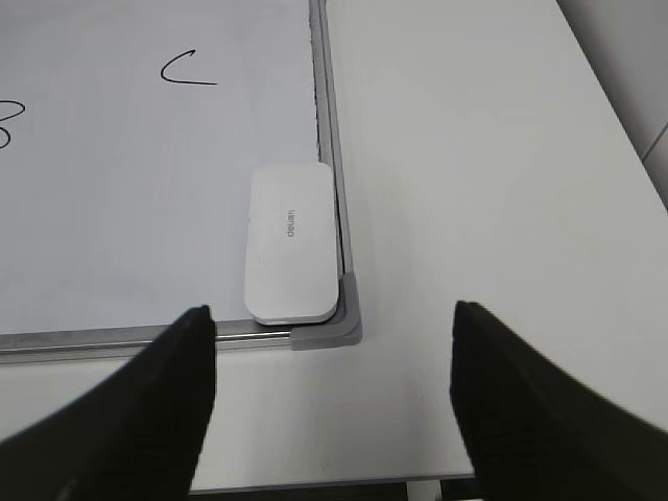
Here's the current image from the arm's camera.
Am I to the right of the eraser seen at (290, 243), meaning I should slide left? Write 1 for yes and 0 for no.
1

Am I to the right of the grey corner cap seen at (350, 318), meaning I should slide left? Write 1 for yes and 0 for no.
0

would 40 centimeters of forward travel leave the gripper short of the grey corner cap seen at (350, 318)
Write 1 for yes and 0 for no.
0

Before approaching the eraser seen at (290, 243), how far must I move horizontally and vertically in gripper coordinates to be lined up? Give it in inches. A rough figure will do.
left by 1 and down by 3

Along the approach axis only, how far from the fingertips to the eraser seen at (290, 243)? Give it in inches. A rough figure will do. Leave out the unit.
9

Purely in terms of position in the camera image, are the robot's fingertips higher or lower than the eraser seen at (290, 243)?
lower

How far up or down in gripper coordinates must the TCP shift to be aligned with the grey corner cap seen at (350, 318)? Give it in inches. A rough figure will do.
down by 4

